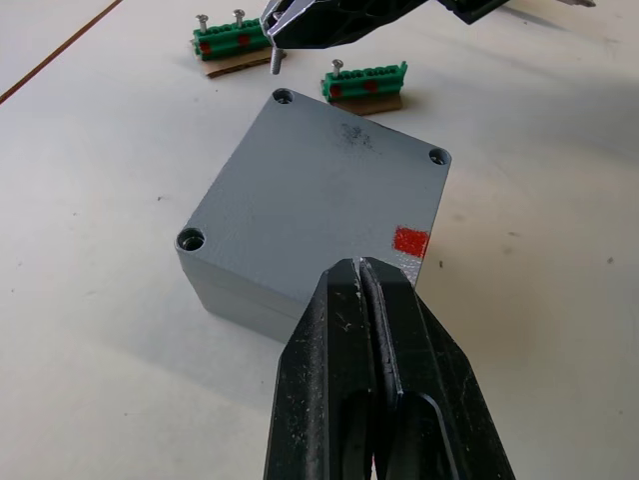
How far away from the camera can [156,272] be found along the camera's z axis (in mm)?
168

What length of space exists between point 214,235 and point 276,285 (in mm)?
24

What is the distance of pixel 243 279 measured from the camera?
114 mm

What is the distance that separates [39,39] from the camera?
225 millimetres

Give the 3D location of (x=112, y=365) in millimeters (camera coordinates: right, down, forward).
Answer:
(-79, 48, 149)

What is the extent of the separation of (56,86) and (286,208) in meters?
0.172

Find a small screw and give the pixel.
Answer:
(273, 62)

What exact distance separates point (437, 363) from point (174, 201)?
0.155m

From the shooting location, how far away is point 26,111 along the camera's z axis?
20.0 cm

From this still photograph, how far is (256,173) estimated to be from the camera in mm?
131

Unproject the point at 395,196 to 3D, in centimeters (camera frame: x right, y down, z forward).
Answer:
(2.6, -1.4, 13.4)

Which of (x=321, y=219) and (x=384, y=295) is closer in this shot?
(x=384, y=295)

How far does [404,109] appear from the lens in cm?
23.3

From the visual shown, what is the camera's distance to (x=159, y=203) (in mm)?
184

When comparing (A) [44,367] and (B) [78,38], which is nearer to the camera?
(A) [44,367]

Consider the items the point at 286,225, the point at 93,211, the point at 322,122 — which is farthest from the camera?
the point at 93,211

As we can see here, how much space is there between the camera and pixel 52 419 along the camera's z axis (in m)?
0.140

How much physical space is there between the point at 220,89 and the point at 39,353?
0.515 feet
